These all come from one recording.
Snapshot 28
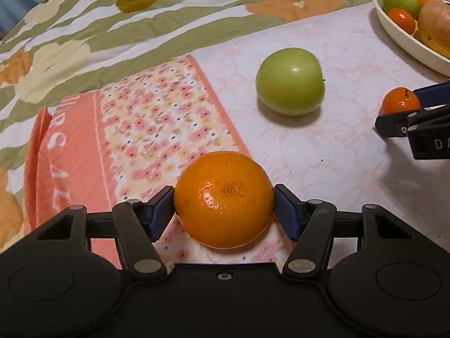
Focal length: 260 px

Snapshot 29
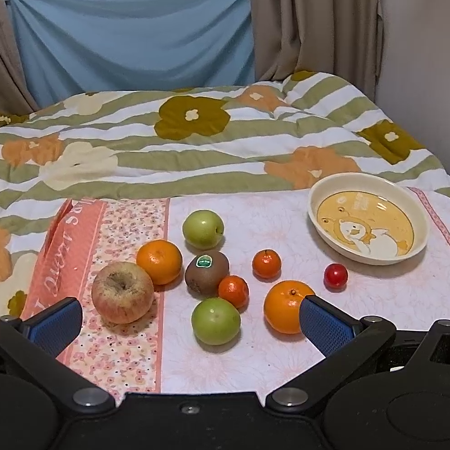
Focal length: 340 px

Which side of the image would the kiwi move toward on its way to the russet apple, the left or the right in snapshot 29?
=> Left
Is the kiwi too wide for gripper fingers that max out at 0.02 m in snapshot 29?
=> Yes
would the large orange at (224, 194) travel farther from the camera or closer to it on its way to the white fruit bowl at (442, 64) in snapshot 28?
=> Farther
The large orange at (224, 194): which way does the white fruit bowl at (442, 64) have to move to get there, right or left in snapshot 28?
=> Left
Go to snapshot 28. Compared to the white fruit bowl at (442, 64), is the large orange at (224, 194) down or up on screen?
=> Down
